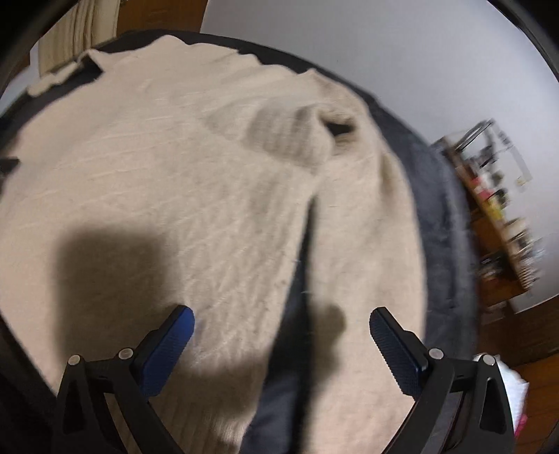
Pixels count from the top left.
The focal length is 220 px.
### Distance from camera to point (399, 115): does it exceed 200 cm?
no

### Point (449, 253) closer than 10 cm to the lens?
no

### Work out how far point (426, 134) is from the camera's viewpoint. Give it in cm. Use a full sentence.
Along the camera's viewing axis, point (426, 134) is 120.7 cm out.

### Determine whether point (433, 317) is located at a distance greater than 13 cm from the camera.
yes

### Hey, which is nearer the camera, point (412, 153) or point (426, 226)? Use a full sentence.
Looking at point (412, 153) and point (426, 226), the camera sits closer to point (426, 226).

### Camera distance of point (261, 425)? Give it in cm. Use a full sentence.
The camera is separated from point (261, 425) by 10.7 cm.

### What's the spatial distance between point (449, 253) and point (412, 153)? Give it in cm. Use a full sentence.
Going straight from point (449, 253) to point (412, 153) covers 23.3 cm.

### I need the actual distance from point (426, 226) to point (261, 425), not the on-screen one. Give it in cm. Use a full sentence.
Point (426, 226) and point (261, 425) sit about 30.7 cm from each other.

